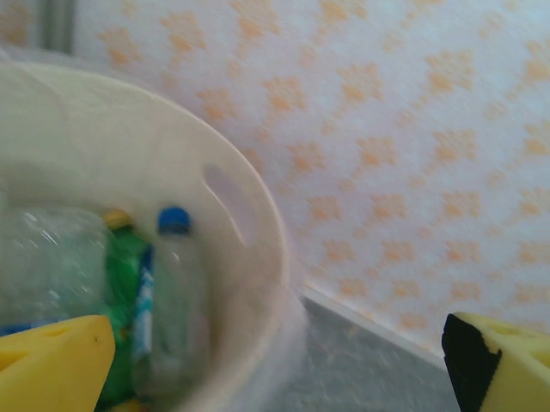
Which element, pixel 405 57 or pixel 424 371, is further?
pixel 424 371

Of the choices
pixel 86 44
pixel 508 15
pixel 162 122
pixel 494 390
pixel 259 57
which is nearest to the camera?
pixel 494 390

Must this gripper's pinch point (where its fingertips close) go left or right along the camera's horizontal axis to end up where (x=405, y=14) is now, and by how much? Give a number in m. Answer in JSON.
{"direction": "right", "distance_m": 0.137}

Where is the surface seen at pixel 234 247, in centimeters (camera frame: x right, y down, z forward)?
(-3.3, 3.7, 30.5)

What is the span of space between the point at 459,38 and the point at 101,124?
1.188ft

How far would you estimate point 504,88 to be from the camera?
1.197 feet

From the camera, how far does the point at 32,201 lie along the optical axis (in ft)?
1.049

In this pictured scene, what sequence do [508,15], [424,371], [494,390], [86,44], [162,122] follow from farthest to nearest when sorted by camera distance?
1. [424,371]
2. [86,44]
3. [508,15]
4. [162,122]
5. [494,390]

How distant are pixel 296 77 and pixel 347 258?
317mm

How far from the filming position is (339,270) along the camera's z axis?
0.605 metres

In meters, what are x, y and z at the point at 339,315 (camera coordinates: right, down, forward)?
(0.125, 0.199, 0.618)

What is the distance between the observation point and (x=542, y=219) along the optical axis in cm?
45.0

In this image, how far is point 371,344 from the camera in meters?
0.610

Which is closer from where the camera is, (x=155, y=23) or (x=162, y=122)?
(x=162, y=122)

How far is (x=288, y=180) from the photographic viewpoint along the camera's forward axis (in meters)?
0.511

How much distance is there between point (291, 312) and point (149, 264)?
14.1 cm

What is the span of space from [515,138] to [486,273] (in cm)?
23.7

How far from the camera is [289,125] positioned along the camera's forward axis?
454mm

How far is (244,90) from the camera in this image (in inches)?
17.25

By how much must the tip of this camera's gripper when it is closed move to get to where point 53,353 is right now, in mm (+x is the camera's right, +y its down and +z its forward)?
(-48, -3, -21)

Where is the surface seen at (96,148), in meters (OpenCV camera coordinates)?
(-0.162, -0.054, 0.312)

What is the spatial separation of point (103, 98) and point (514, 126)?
434 millimetres

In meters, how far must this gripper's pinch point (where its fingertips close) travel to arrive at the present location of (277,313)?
0.111

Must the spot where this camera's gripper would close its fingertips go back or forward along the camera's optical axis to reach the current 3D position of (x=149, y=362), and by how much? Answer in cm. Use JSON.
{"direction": "forward", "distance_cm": 14.8}

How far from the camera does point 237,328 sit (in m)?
0.269

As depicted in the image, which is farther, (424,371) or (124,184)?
(424,371)

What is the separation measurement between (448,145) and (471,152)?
30 millimetres
